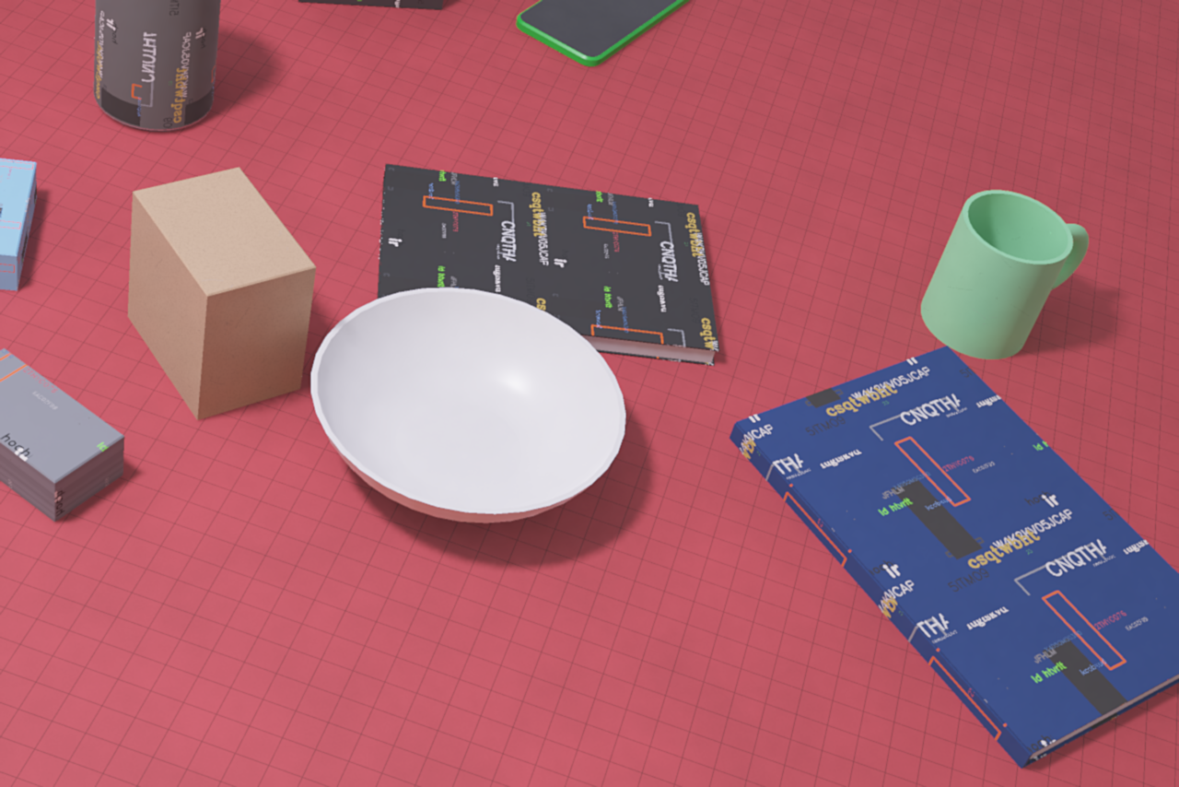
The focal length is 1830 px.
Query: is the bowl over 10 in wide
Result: Nope
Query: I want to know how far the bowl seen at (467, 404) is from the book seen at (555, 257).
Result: 5.4 in
